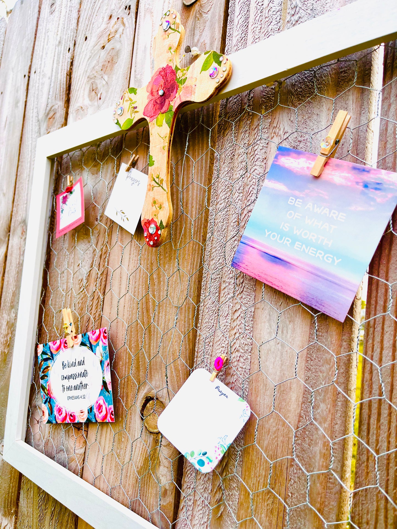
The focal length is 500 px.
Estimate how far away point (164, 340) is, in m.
0.431
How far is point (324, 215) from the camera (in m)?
0.341
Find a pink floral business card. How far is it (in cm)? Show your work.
Pixel: (70, 208)
Endpoints: (60, 236), (79, 178)
Apparent size = sqrt((79 - 60)**2 + (236 - 178)**2) = 61 px
Physical size ~ 6.3 cm
Distance = focal length * physical size / apparent size = 500 * 6.3 / 61 = 51.6 cm
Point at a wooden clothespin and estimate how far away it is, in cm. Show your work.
Pixel: (331, 142)
Endpoints: (314, 175), (346, 111)
Apparent size = sqrt((346 - 314)**2 + (175 - 111)**2) = 72 px
Physical size ~ 4.8 cm
Distance = focal length * physical size / apparent size = 500 * 4.8 / 72 = 33.3 cm
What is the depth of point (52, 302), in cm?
53.7
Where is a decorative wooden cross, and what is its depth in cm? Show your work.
Pixel: (166, 113)
Endpoints: (146, 243), (178, 14)
Apparent size = sqrt((178 - 146)**2 + (243 - 14)**2) = 231 px
Physical size ~ 18.6 cm
Distance = focal length * physical size / apparent size = 500 * 18.6 / 231 = 40.3 cm
